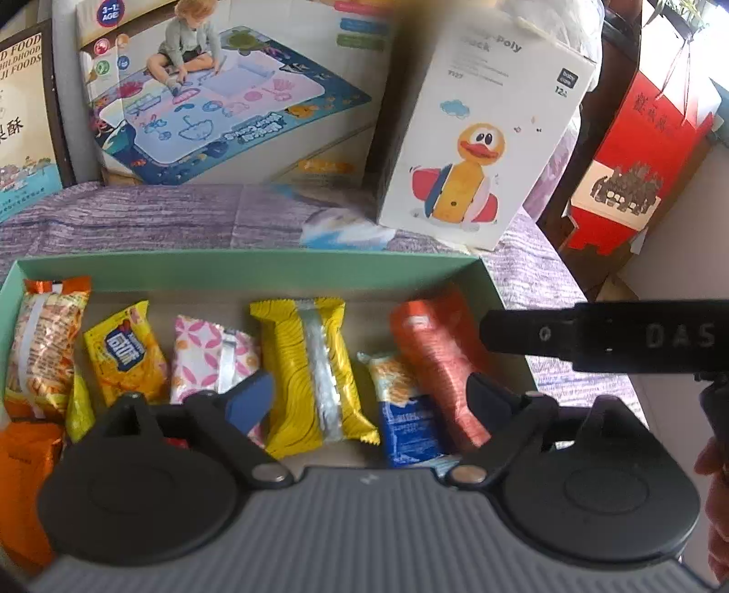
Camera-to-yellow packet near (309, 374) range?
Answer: The z-distance from the camera to the yellow packet near (309, 374) is 7.8 inches.
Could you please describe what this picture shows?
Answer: A black gripper is positioned over an open green-edged box holding several colourful packets, with printed boxes and a red item standing behind it.
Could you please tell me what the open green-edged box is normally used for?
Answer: Holding and storing small items.
